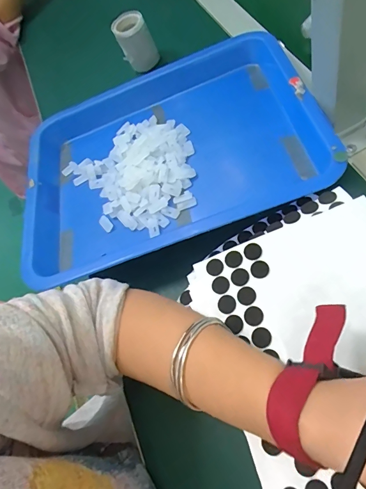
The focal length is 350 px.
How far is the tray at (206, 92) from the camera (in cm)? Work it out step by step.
Edge pixels: (20, 267), (344, 146)
Physical size ≈ 38.7 cm
Size in pixels = √((344 − 20)² + (267 − 146)²) = 346 px
Depth = focal length × physical size ÷ size in pixels = 350 × 38.7 ÷ 346 = 39.1 cm
